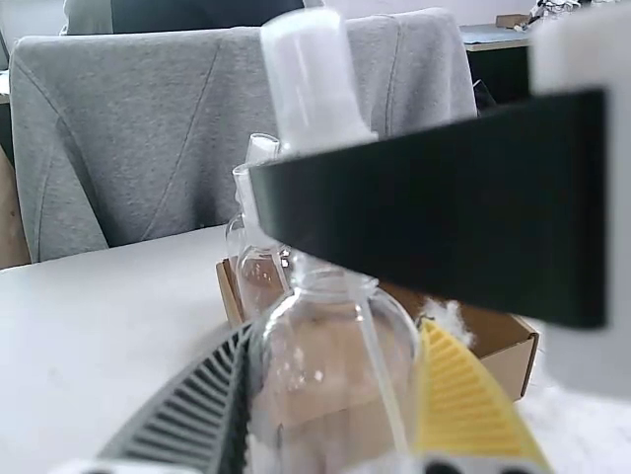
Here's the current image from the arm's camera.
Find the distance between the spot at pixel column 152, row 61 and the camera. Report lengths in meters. ~0.420 meters
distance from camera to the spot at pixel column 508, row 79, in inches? ~76.8 inches
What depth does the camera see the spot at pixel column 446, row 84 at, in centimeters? ~53.3 centimeters
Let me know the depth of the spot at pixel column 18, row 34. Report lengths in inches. ~74.2 inches
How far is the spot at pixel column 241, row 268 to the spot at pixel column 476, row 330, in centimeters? ~16.2 centimeters
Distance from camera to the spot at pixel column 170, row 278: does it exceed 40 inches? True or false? false
